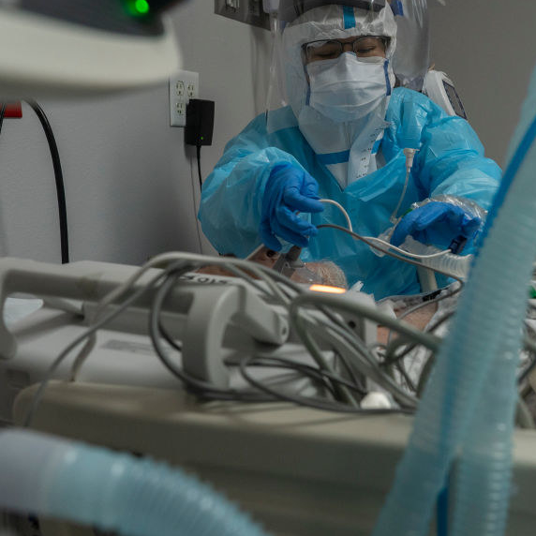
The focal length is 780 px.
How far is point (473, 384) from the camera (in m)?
0.610
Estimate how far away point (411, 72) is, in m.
1.946
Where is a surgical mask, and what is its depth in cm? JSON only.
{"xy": [347, 85], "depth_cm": 153.5}
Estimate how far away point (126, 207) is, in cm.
143.6
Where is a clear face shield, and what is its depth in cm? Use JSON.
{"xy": [330, 46], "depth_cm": 157.1}
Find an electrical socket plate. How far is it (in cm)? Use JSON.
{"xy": [182, 96], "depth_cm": 156.9}
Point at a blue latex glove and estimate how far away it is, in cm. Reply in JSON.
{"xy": [287, 205], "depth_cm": 139.3}
